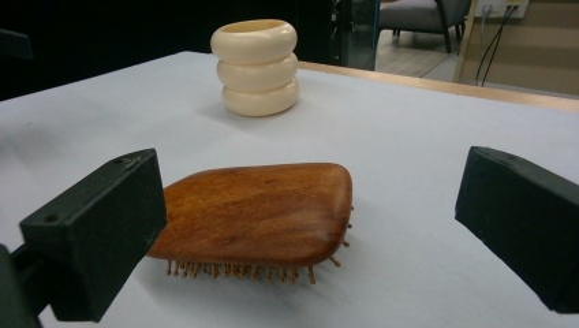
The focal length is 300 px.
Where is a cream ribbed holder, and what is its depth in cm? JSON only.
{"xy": [251, 44], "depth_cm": 32.1}
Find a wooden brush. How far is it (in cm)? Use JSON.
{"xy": [258, 217], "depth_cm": 15.6}
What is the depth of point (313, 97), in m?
0.416
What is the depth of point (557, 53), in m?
1.127
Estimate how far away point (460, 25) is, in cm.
321.2
